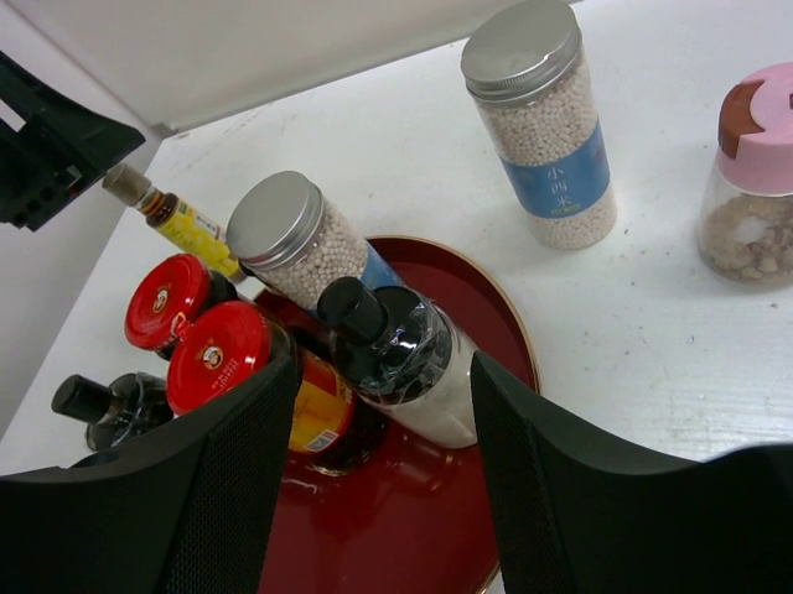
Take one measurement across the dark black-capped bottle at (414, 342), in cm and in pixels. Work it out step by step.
Real size ~ 5.7 cm
Edge pixels: (374, 406), (437, 308)
Size in pixels = sqrt((437 - 374)**2 + (406 - 308)**2) = 117 px
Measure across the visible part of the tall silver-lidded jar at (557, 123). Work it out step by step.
Real size ~ 5.7 cm
Edge pixels: (492, 137), (597, 115)
Size in pixels = sqrt((597 - 492)**2 + (137 - 115)**2) = 107 px
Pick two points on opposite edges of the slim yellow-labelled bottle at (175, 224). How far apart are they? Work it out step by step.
Real size ~ 3.7 cm
Edge pixels: (166, 238), (189, 204)
Size in pixels = sqrt((189 - 166)**2 + (238 - 204)**2) = 41 px
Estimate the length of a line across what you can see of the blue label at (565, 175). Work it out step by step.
Real size ~ 5.4 cm
Edge pixels: (517, 195), (606, 160)
Size in pixels = sqrt((606 - 517)**2 + (195 - 160)**2) = 96 px
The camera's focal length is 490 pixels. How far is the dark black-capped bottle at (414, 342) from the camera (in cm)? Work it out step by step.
Depth = focal length * real size / size in pixels = 490 * 5.7 / 117 = 23.9 cm
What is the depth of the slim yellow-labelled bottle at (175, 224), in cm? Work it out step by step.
Depth = focal length * real size / size in pixels = 490 * 3.7 / 41 = 44.2 cm
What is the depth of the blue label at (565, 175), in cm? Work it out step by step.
Depth = focal length * real size / size in pixels = 490 * 5.4 / 96 = 27.6 cm
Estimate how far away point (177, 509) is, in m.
0.072
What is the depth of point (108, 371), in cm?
54.7
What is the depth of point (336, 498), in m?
0.333
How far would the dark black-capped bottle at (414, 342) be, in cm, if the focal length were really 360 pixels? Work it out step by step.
Depth = focal length * real size / size in pixels = 360 * 5.7 / 117 = 17.5 cm
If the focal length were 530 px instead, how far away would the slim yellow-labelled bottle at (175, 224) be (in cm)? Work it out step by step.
Depth = focal length * real size / size in pixels = 530 * 3.7 / 41 = 47.8 cm
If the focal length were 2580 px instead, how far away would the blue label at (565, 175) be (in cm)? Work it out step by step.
Depth = focal length * real size / size in pixels = 2580 * 5.4 / 96 = 145.1 cm
